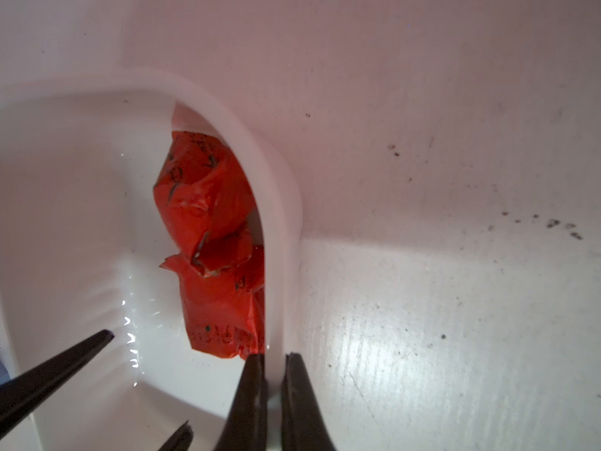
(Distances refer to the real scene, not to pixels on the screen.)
Between pixel column 533, row 229 and pixel column 565, row 36, the distance is 6 cm.
Pixel column 19, row 289 and pixel column 395, row 170 are 22 cm apart.
Measured from the camera, pixel column 565, row 36 is 9 cm away.
